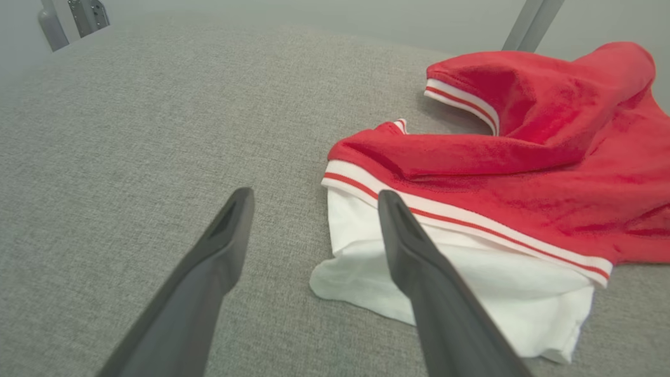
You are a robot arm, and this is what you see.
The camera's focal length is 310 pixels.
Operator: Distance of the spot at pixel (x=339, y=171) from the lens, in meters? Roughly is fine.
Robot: about 0.18 meters
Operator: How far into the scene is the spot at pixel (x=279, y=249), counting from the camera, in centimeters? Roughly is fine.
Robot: about 16 centimeters
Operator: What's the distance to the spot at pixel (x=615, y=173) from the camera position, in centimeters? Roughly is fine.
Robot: about 20 centimeters
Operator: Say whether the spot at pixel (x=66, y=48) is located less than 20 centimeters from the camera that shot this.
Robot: no
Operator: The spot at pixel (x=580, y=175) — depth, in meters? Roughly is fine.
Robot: about 0.20 meters
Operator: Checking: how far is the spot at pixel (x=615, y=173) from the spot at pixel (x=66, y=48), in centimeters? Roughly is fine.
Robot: about 48 centimeters
